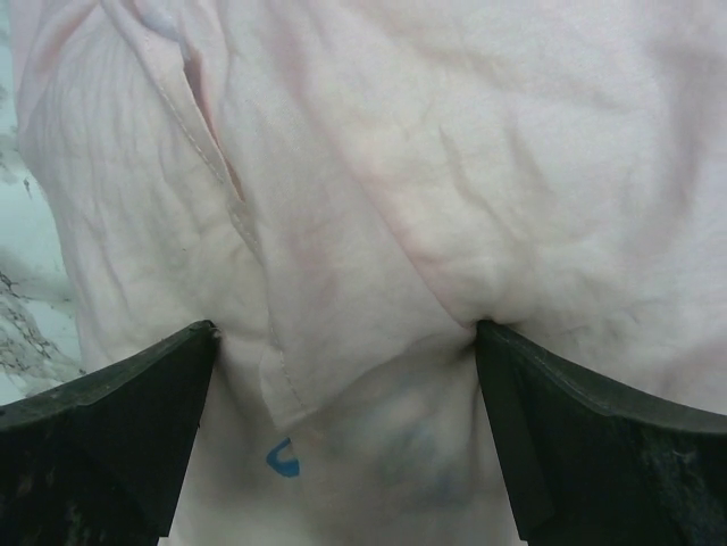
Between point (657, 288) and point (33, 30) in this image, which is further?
point (33, 30)

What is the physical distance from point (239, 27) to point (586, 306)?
13.0 cm

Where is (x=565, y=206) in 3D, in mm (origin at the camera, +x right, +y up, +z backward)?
(57, 20, -127)

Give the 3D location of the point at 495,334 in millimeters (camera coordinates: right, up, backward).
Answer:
(37, -17, -129)

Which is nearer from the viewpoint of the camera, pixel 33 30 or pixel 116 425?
pixel 116 425

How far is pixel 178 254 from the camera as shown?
0.14 meters

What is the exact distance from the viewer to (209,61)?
133 mm

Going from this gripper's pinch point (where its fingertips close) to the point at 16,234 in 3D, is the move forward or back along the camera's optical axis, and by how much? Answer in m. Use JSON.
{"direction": "forward", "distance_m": 0.157}

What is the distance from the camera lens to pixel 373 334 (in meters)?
0.13

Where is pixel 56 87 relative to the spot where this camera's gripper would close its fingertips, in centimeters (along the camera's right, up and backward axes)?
(-10.9, 9.0, -1.4)

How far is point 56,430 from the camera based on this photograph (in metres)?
0.07

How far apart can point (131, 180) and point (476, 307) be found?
0.12 m

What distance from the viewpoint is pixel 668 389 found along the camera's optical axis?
0.412 ft

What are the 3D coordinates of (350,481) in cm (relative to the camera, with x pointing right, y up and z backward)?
(-0.5, -6.3, -13.6)

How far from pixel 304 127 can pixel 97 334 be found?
0.10m

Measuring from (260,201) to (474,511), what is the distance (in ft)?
0.37

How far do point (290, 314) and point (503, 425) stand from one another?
0.07m

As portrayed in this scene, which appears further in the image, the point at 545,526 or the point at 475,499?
the point at 475,499

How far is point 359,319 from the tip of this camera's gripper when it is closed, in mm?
24

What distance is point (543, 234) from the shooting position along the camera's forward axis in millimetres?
127

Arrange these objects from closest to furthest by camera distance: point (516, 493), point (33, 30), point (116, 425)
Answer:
point (116, 425) → point (516, 493) → point (33, 30)

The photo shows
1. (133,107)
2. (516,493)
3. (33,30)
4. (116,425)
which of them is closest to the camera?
(116,425)

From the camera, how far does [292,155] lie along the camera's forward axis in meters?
0.13

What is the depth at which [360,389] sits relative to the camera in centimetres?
12.9

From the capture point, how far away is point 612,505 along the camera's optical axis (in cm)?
7.0

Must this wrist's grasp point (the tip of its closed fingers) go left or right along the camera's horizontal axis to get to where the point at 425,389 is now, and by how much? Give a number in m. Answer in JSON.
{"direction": "right", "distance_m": 0.023}

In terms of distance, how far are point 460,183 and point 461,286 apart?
3.0 centimetres
